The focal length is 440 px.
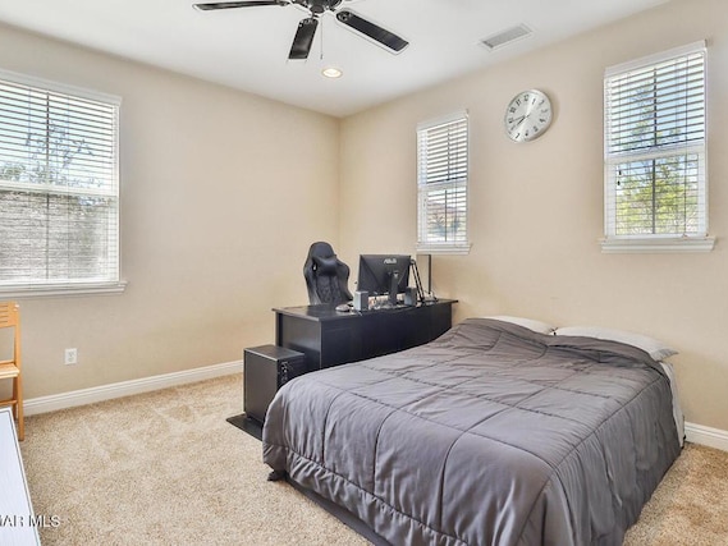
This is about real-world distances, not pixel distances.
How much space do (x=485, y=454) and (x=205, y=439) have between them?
6.68 feet

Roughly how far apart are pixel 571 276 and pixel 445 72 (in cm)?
209

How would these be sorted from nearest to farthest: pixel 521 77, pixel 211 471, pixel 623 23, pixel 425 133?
pixel 211 471, pixel 623 23, pixel 521 77, pixel 425 133

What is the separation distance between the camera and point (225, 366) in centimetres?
432

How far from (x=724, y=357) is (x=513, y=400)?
1.68m

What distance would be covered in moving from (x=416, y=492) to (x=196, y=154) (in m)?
3.55

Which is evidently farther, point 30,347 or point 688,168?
point 30,347

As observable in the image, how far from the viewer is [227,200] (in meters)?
4.28

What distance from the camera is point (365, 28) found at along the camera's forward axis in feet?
8.17

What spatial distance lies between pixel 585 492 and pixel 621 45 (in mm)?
2993

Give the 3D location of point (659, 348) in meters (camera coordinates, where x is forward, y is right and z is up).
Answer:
(2.64, 1.82, -0.47)

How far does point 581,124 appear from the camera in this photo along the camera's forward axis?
10.5ft

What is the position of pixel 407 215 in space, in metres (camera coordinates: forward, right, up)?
(4.48, 0.45, 0.59)

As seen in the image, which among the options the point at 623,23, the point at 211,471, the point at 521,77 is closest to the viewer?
the point at 211,471

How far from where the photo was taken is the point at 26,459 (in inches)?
100

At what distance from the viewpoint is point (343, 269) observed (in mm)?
3976

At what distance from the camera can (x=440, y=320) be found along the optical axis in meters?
3.91

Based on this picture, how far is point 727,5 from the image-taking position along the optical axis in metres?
2.59

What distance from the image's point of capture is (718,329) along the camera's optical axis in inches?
103

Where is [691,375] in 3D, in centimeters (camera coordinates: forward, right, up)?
(274, 210, -66)

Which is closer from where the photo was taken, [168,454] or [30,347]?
[168,454]

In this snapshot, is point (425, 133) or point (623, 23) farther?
point (425, 133)

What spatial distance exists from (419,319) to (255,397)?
145 cm
